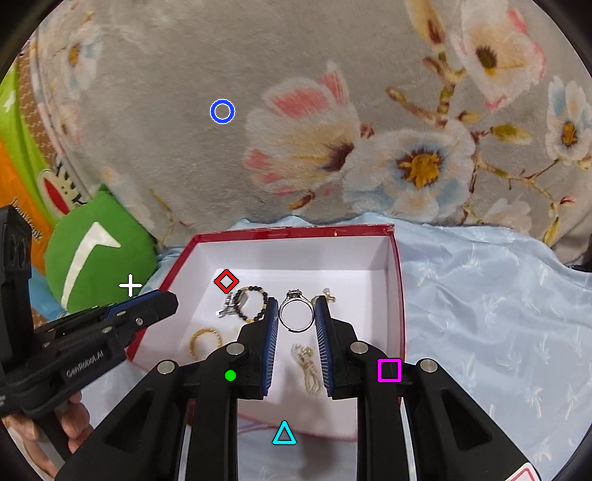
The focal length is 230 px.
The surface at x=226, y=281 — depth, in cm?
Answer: 40.2 cm
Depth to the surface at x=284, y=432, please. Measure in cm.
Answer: 20.4 cm
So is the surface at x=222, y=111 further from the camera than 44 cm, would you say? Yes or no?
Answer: no
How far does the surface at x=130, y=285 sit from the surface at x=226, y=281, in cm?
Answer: 27.6 cm
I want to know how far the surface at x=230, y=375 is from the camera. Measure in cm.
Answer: 6.5 cm
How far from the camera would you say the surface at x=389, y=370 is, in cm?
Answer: 6.2 cm
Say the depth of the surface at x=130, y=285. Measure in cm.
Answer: 43.9 cm
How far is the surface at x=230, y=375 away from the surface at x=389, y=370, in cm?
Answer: 5.2 cm
